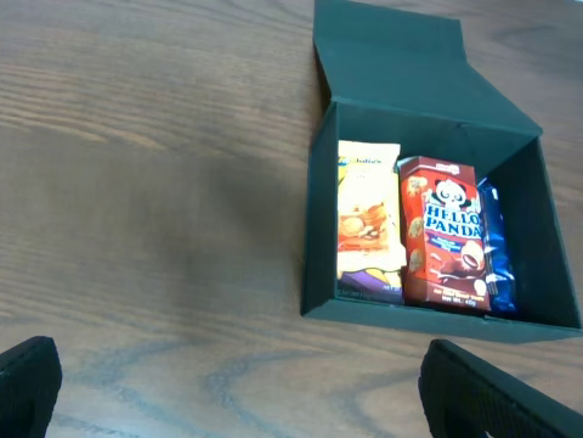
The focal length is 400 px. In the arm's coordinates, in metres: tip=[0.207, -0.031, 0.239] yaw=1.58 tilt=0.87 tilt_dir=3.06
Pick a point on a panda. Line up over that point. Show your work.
Panda: pixel (448, 195)
Spot straight below the gripper: (200, 382)
Gap right in the image ≈ 0.218 m
Gap up in the image ≈ 0.160 m
Image right, in the arm's axes = (cos(yaw), sin(yaw)) = (cos(1.58), sin(1.58)) = (-0.009, 1.000)
Image up, in the arm's axes = (-sin(yaw), cos(yaw)) = (-1.000, -0.009)
Move = gap right × image right + gap up × image up = 0.218 × (-0.009, 1.000) + 0.160 × (-1.000, -0.009) = (-0.162, 0.217) m
New position = tip + move = (0.207, -0.031) + (-0.162, 0.217) = (0.045, 0.186) m
Distance to move = √((-0.162)² + 0.217²) = 0.271 m
Already lined up (within 0.02 m)? 0.271 ≥ 0.02, so no
